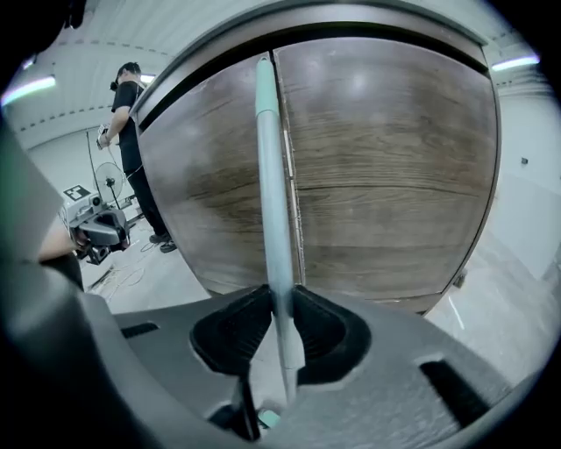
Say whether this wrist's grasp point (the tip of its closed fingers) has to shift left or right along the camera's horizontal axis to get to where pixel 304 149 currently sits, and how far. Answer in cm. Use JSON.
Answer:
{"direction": "right", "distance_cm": 3.9}

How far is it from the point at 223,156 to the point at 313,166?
5.75 inches

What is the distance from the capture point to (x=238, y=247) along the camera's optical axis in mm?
293

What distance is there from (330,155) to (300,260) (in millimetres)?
195

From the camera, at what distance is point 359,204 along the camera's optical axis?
180mm

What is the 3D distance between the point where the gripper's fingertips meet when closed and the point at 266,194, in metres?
0.075

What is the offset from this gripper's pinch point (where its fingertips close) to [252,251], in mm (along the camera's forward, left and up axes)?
(179, 56, -14)

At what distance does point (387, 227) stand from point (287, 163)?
18.8cm

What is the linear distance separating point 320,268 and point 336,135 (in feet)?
0.775

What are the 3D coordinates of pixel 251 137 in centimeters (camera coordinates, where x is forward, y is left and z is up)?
(17.5, 4.5, 12.4)

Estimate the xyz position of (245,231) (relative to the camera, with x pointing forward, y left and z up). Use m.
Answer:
(0.264, 0.072, -0.023)

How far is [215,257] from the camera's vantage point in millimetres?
340

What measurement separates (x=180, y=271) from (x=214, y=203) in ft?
2.682

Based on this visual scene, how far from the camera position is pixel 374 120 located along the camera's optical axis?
4.83 inches

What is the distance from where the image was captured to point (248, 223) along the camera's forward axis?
251 millimetres

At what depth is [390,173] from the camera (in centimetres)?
14.6

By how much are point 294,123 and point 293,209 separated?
0.413ft

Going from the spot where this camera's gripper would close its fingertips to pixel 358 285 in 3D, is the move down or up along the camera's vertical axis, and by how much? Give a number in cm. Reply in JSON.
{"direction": "down", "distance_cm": 9.0}

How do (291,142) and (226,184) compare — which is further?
(226,184)

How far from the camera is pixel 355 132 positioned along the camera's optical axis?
0.453 ft

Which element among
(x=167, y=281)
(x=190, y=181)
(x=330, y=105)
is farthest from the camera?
(x=167, y=281)

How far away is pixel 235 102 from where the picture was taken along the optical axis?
0.153m

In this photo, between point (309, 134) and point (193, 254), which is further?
point (193, 254)

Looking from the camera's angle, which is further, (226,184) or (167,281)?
(167,281)

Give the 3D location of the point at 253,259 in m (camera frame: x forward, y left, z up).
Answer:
(0.298, 0.064, -0.089)

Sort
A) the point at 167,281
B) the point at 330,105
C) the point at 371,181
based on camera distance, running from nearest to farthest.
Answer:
the point at 330,105, the point at 371,181, the point at 167,281

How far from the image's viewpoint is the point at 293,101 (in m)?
0.138
